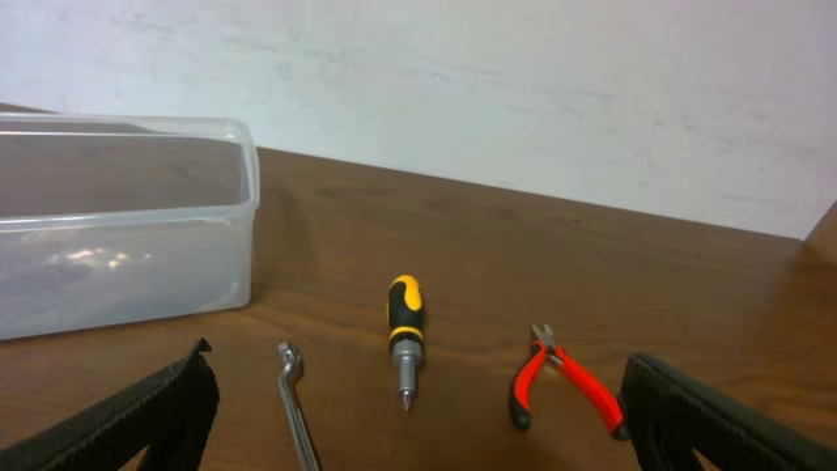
How far does the TCP still need to travel forward to reach the level of the container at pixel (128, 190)?
30.8 centimetres
Robot, how far forward along the gripper's pointing direction is the metal wrench from your fingertips?
16.9 centimetres
Question for the scene: gripper goes 30 centimetres ahead in its facing direction — is the yellow-and-black screwdriver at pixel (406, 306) still beyond it?
no
How much left-right adjustment before the fingers are lined up with the yellow-and-black screwdriver?
0.8 centimetres left
For alignment with the metal wrench, what lateral step should the arm take?
9.1 centimetres left
